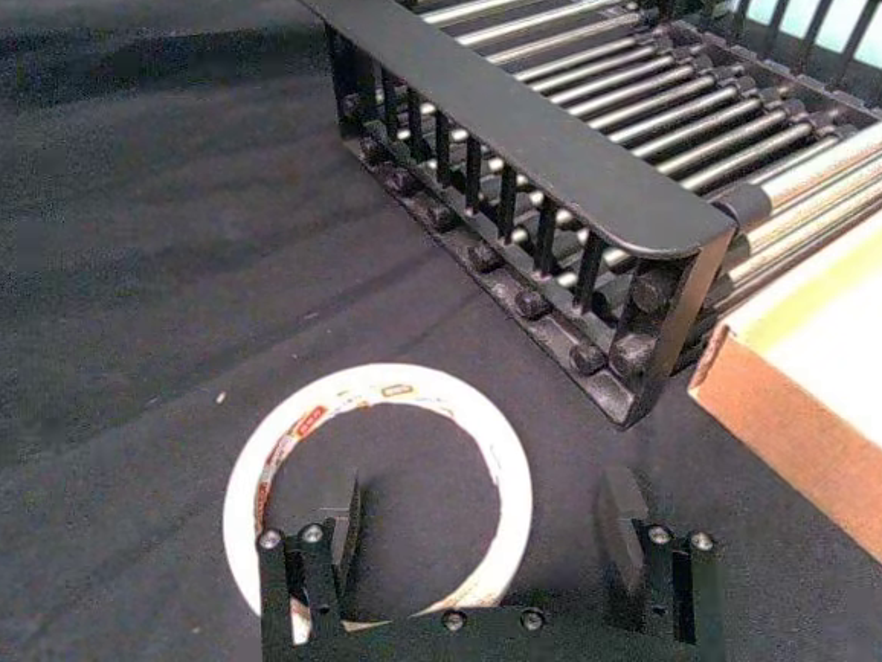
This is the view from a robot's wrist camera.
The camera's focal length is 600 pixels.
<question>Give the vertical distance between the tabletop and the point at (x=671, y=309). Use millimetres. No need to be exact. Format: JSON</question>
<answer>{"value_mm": 63}</answer>
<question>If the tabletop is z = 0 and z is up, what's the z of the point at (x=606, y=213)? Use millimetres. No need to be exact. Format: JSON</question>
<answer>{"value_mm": 88}</answer>
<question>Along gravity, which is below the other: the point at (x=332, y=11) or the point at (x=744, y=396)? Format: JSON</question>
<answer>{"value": "point at (x=744, y=396)"}</answer>
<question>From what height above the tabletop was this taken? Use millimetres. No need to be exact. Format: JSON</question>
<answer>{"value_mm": 180}</answer>
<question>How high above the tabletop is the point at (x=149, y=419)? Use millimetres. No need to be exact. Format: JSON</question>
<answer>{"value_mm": 0}</answer>
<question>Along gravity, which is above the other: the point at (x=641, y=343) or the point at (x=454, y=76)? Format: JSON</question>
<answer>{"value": "point at (x=454, y=76)"}</answer>
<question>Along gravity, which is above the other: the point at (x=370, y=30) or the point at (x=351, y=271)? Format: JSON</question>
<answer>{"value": "point at (x=370, y=30)"}</answer>
